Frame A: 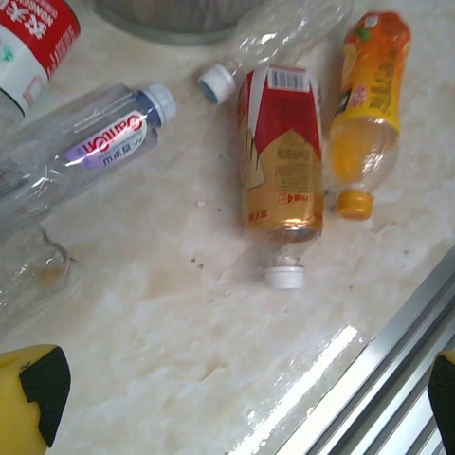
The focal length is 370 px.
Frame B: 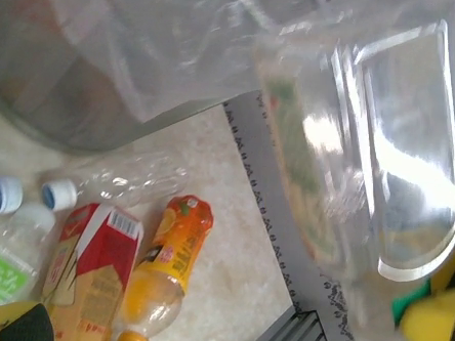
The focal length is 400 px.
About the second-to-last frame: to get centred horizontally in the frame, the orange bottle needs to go left.
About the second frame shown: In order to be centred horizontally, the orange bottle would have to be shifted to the right.
